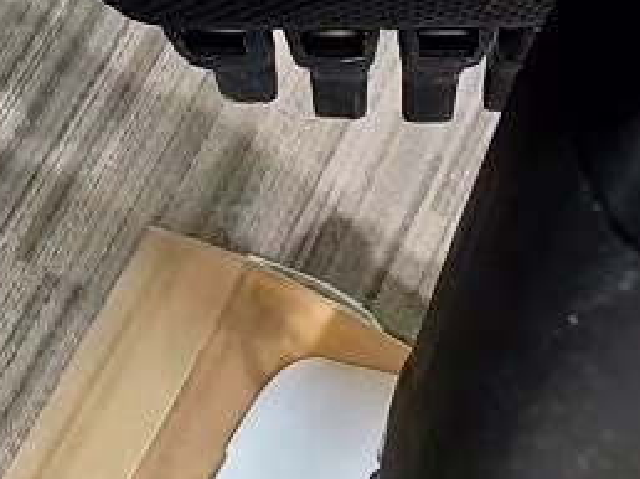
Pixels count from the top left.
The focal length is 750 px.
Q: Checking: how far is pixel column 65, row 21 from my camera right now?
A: Its depth is about 50.6 cm.
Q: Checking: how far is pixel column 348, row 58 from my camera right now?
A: Its depth is about 16.3 cm.
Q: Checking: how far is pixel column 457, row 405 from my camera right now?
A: Its depth is about 7.4 cm.
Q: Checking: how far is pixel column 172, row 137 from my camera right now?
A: Its depth is about 55.0 cm.
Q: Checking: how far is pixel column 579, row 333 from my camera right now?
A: Its depth is about 6.3 cm.
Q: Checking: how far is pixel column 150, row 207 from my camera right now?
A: Its depth is about 55.3 cm.
